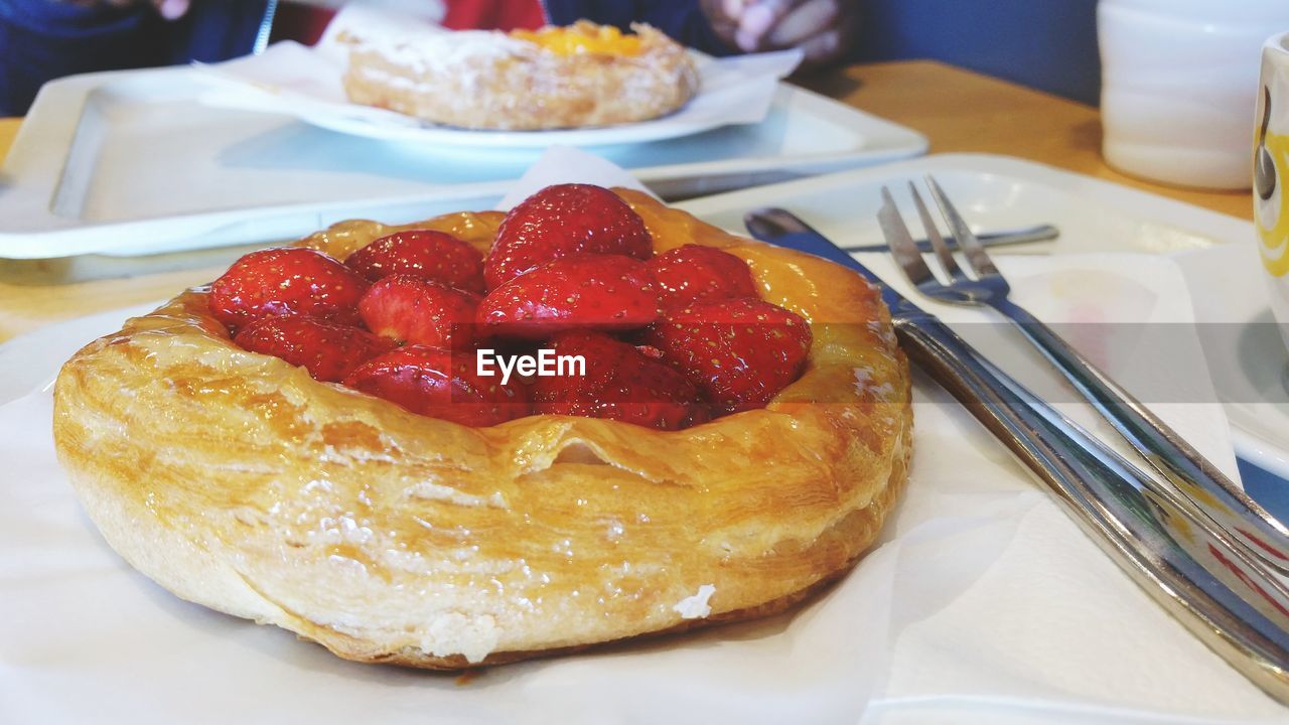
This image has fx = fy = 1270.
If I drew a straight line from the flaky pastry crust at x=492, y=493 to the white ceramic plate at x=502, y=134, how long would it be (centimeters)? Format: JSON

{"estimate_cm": 24.3}

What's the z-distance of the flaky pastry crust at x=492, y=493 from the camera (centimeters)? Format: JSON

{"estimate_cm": 18.3}

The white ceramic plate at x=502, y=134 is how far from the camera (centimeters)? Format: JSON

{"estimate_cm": 40.7}

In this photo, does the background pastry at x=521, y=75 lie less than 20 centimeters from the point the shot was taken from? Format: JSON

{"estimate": false}

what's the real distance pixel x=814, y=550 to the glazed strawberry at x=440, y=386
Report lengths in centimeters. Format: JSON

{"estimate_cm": 6.4}

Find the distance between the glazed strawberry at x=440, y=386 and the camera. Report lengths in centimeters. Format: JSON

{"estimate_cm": 20.0}

